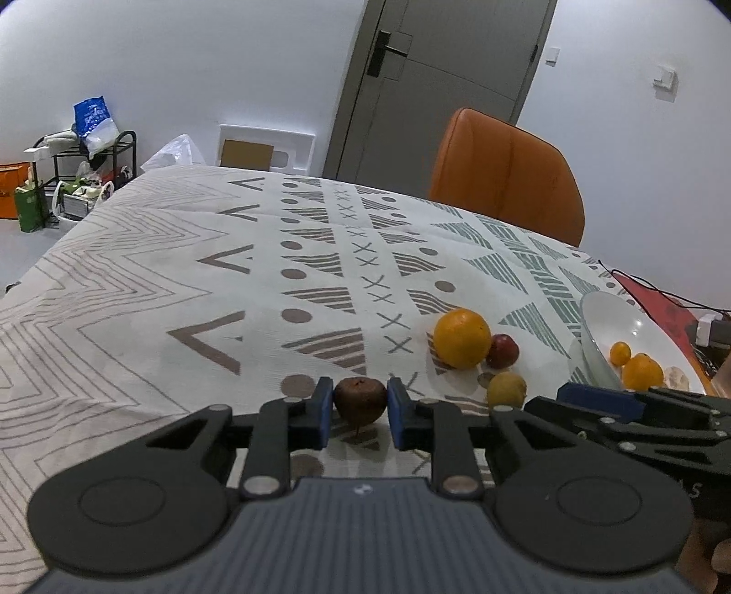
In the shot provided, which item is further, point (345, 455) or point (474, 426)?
point (345, 455)

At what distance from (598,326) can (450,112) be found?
1.53 meters

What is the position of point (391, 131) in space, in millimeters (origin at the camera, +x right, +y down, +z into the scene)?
(142, -840, 1492)

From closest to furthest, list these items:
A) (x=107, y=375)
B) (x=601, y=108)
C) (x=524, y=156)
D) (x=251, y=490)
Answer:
(x=251, y=490) < (x=107, y=375) < (x=524, y=156) < (x=601, y=108)

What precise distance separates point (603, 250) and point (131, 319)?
1.30 m

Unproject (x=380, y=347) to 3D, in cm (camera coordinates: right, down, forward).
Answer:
(1.2, 2.6, 20.9)

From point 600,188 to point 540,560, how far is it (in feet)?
4.46

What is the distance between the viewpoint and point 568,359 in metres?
0.26

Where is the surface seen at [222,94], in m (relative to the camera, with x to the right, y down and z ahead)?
(-0.654, -0.983, 1.271)

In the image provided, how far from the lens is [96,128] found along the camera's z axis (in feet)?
3.55

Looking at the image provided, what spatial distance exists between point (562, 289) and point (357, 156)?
1419mm

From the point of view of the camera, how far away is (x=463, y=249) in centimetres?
35.8

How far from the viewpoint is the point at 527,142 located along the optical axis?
2.352 ft

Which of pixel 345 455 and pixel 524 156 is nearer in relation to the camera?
pixel 345 455

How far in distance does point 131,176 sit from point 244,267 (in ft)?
5.61

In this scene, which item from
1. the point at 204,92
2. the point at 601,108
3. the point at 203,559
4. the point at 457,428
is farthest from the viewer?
the point at 204,92

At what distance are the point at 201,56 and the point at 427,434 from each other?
68.55 inches

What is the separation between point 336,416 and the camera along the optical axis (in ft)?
0.55

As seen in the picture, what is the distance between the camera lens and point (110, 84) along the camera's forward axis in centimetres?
107.2

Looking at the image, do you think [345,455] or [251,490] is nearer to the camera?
[251,490]

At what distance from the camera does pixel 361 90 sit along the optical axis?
1.35m

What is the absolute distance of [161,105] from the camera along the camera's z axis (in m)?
1.23

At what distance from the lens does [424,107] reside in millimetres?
1424
